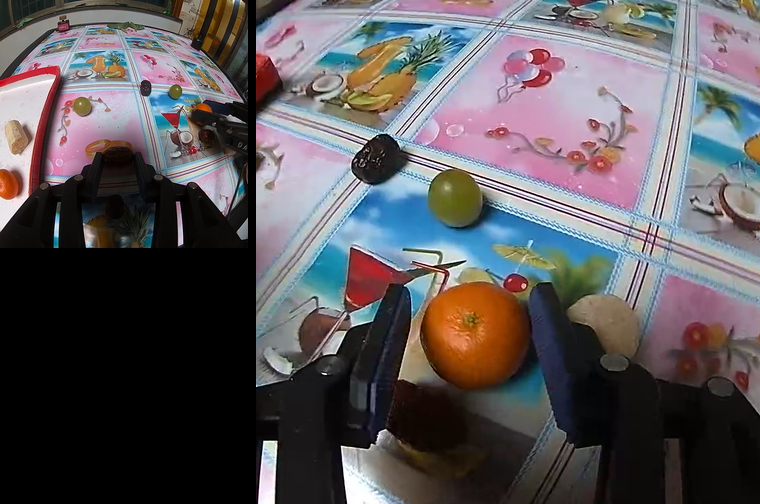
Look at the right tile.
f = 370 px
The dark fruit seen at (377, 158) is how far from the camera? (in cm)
About 18.3 centimetres.
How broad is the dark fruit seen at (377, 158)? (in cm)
About 2.8 centimetres.
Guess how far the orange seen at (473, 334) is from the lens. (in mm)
About 103 millimetres.
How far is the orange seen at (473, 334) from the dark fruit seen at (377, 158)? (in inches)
About 4.3 inches.
